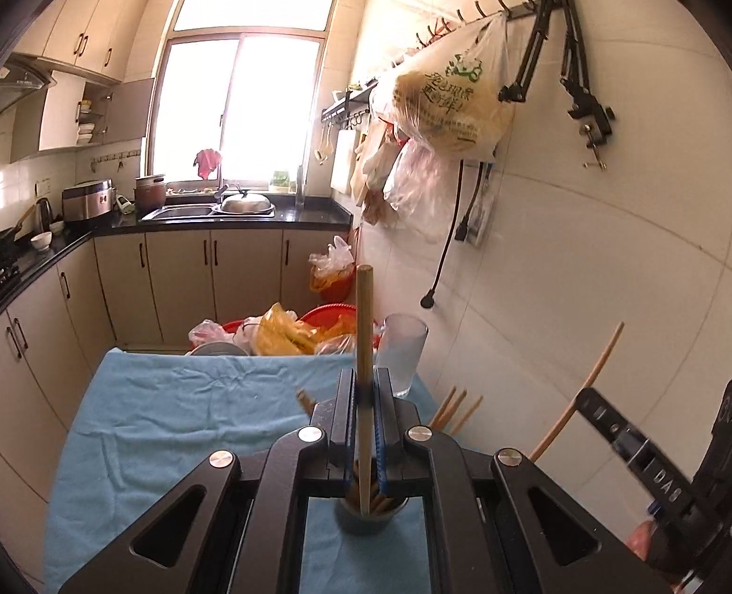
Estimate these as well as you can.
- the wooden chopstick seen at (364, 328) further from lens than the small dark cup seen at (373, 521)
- No.
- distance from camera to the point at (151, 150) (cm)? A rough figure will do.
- 136 centimeters.
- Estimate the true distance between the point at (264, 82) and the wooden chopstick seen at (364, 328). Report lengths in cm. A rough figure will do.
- 206 centimeters.
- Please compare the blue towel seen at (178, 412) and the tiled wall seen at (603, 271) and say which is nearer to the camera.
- The tiled wall.
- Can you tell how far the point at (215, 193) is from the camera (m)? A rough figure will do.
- 1.46 meters.
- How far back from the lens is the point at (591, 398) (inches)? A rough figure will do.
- 5 inches.
